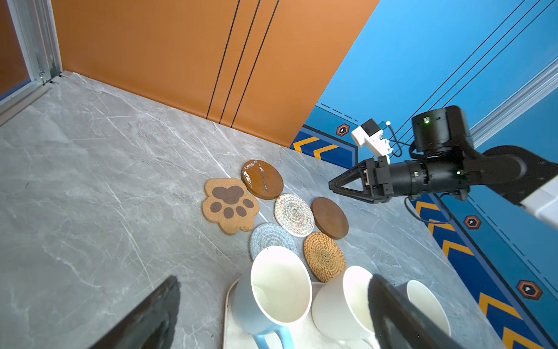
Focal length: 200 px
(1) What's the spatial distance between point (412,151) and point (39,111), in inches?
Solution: 26.2 inches
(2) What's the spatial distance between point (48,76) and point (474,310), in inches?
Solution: 46.4 inches
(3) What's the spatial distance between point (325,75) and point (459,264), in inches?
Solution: 29.4 inches
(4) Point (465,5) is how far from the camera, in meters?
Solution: 0.478 meters
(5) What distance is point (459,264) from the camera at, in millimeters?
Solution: 713 millimeters
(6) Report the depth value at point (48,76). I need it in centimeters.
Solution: 42.3 centimeters
